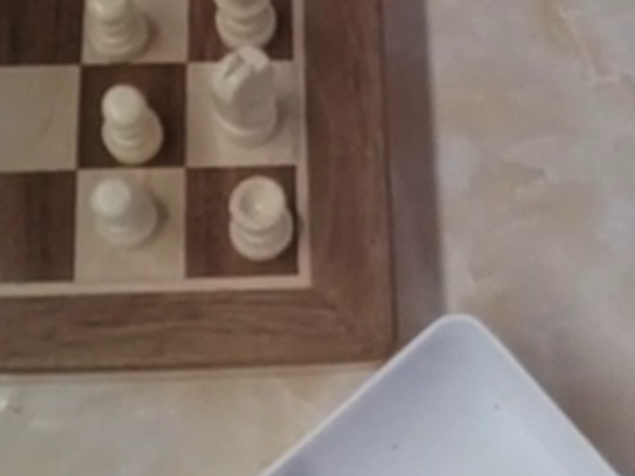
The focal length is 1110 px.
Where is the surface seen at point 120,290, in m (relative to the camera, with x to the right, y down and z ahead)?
(-0.052, 0.014, 0.294)

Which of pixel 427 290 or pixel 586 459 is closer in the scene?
pixel 586 459

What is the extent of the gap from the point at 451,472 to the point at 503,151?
0.096 m

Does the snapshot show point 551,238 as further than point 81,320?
Yes

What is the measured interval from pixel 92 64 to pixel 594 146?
0.151m

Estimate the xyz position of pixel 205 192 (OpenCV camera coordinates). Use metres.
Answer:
(-0.030, -0.012, 0.300)

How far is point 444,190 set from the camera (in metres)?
0.327

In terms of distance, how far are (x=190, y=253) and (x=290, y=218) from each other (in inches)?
1.11

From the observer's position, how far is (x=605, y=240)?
324mm

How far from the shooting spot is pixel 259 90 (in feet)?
0.911

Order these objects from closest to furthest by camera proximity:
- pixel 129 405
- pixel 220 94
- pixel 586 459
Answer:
pixel 220 94, pixel 586 459, pixel 129 405

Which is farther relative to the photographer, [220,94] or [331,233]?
[331,233]

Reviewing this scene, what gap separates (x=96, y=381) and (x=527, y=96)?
153 millimetres

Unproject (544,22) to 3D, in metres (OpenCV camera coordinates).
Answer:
(0.071, -0.067, 0.339)

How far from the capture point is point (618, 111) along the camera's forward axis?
0.333 metres

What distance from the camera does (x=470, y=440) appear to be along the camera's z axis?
0.309m

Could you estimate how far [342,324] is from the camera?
0.961ft

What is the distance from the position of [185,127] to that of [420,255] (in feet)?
0.254

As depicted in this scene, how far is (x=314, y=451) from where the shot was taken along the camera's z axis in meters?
0.310

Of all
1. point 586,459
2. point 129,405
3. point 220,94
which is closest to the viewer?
point 220,94

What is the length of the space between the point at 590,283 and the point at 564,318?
13mm

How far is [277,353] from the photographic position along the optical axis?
0.291 meters

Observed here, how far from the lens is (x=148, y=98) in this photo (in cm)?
30.5
